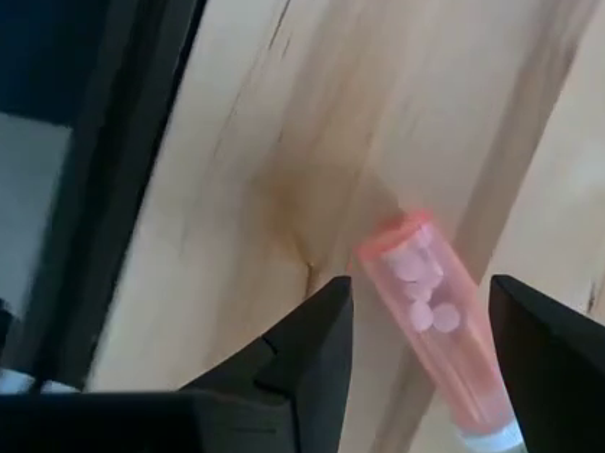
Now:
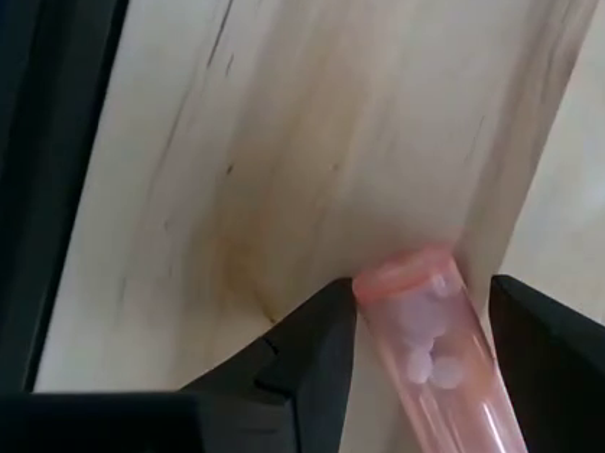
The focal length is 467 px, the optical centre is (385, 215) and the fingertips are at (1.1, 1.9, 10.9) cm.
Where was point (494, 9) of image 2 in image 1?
[507, 10]
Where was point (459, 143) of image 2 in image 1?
[470, 128]
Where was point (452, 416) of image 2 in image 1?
[454, 356]
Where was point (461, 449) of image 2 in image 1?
[465, 382]
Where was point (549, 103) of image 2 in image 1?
[549, 96]
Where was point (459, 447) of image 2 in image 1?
[464, 381]
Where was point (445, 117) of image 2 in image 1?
[459, 105]
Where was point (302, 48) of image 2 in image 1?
[345, 39]
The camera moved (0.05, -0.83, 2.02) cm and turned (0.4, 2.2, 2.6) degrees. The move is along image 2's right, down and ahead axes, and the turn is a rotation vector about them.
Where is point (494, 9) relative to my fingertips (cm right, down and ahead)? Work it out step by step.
Same point in image 1: (507, 10)
Lens distortion: small
Corrected for the turn = (507, 10) rotated by (-0.4, -2.2, -2.6) degrees = (478, 11)
Parallax in x = 478 - 494 = -16 px
Pixels from centre = 478 - 385 = 93 px
Depth = (focal length * move right - pixels from centre * move ahead) / parallax = (467 * 0.05 - 93 * 2.02) / (-16) = (23.35 - 187.86) / (-16) = -164.51 / (-16) = 10.3 cm
Right of the camera = (x - centre x) * depth / focal length = (494 - 385) * 10.3 / 467 = 2.4 cm
Down from the camera = (y - centre y) * depth / focal length = (9 - 215) * 10.3 / 467 = -4.5 cm
Offset = (right, down, depth) - fingertips = (2.4, -4.5, 10.3) - (1.1, 1.9, 10.9) = (1.3, -6.4, -0.6) cm
Would the fingertips close on that exact spot? no
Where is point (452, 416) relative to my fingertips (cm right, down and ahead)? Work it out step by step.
Same point in image 1: (454, 356)
Lens distortion: small
Corrected for the turn = (454, 356) rotated by (-0.4, -2.2, -2.6) degrees = (442, 356)
Parallax in y = 356 - 416 = -60 px
Pixels from centre = 356 - 215 = 141 px
Depth = (focal length * move down - pixels from centre * move ahead) / parallax = (467 * (-0.83) - 141 * 2.02) / (-60) = (-387.61 - 284.82) / (-60) = -672.43 / (-60) = 11.2 cm
Right of the camera = (x - centre x) * depth / focal length = (452 - 385) * 11.2 / 467 = 1.6 cm
Down from the camera = (y - centre y) * depth / focal length = (416 - 215) * 11.2 / 467 = 4.8 cm
Offset = (right, down, depth) - fingertips = (1.6, 4.8, 11.2) - (1.1, 1.9, 10.9) = (0.5, 2.9, 0.3) cm
Would the fingertips close on that exact spot? no
